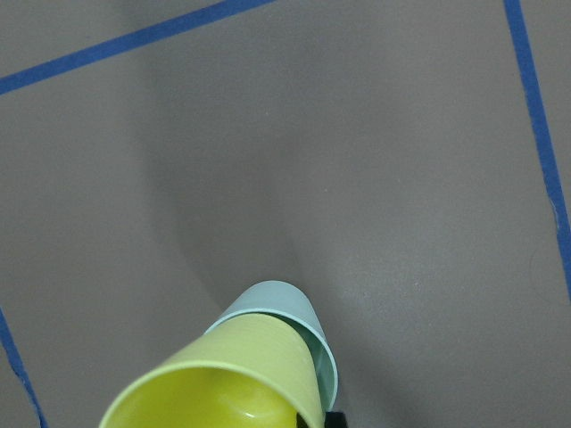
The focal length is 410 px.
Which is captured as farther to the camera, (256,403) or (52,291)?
(52,291)

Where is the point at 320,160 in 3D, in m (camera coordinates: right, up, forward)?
(0.024, 0.035, 0.279)

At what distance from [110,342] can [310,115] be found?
0.219m

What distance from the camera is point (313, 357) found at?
0.225m

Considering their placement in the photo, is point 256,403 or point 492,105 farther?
point 492,105

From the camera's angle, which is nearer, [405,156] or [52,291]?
[405,156]

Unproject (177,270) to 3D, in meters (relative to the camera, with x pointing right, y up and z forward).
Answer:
(-0.077, -0.041, 0.294)

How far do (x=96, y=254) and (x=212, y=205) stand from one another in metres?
0.092

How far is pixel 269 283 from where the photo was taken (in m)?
0.276

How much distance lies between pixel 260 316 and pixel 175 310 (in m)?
0.130

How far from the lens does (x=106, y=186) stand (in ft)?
0.942

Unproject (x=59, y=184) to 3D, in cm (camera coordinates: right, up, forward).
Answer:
(-15.9, 2.0, 28.8)

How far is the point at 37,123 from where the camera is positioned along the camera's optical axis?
11.13 inches

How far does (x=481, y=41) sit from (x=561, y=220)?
0.132m

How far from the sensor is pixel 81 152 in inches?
11.19

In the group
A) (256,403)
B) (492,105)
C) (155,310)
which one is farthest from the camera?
(155,310)

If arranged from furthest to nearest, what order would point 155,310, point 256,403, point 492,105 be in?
point 155,310 → point 492,105 → point 256,403

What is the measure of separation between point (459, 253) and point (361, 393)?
0.124 m

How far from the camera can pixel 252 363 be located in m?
0.135

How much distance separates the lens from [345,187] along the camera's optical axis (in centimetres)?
28.1

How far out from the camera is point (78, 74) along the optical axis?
0.277m

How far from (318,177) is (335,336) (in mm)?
115

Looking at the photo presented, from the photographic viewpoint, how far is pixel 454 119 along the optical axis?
0.271m
